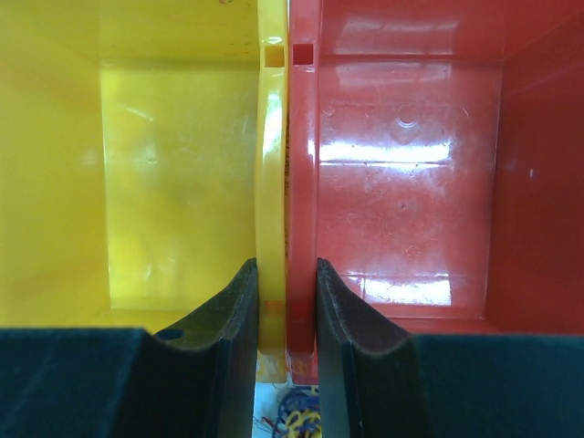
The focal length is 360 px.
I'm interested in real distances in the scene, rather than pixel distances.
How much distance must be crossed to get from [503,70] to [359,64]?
0.076m

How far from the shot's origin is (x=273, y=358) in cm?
12.6

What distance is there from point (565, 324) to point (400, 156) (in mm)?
110

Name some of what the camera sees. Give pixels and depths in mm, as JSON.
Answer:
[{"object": "yellow bin", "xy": [164, 182], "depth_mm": 203}, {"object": "red bin", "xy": [411, 182], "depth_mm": 199}]

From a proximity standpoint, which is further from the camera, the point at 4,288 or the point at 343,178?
the point at 343,178

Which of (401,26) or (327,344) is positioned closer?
(327,344)

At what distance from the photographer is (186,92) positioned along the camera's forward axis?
0.196m

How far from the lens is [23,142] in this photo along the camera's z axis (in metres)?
0.154

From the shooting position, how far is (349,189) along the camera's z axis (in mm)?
200

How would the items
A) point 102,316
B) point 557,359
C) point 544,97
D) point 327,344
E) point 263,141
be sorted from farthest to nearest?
point 102,316, point 544,97, point 263,141, point 327,344, point 557,359

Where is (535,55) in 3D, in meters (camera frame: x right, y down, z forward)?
(0.114, -0.079, 0.166)

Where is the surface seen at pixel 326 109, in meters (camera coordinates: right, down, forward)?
(0.019, -0.063, 0.197)

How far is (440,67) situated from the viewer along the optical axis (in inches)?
7.44

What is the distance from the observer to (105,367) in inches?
1.29

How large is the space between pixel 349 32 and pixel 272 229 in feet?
0.367

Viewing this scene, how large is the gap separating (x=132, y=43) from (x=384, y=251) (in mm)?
170

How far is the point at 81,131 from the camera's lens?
0.607ft

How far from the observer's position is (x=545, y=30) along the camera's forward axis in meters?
0.158
